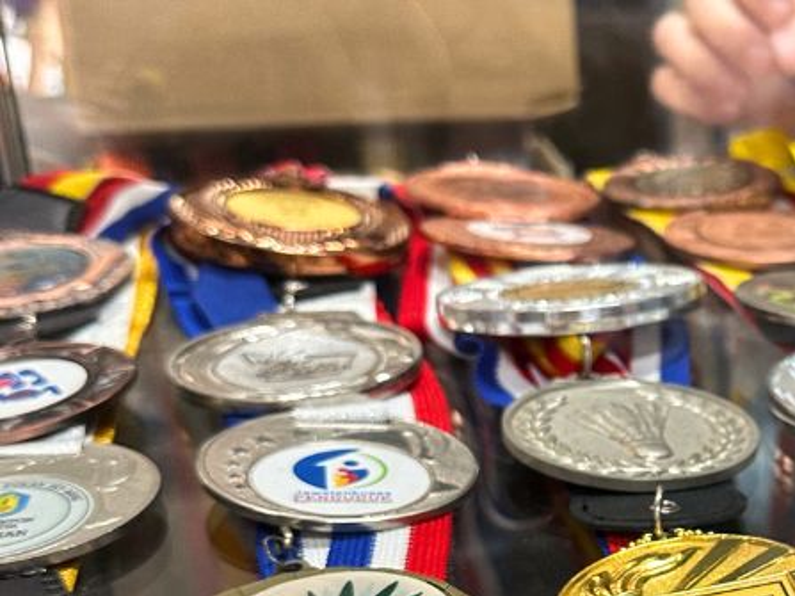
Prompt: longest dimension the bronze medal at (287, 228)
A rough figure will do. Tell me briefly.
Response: Somewhere around 0.07 m.

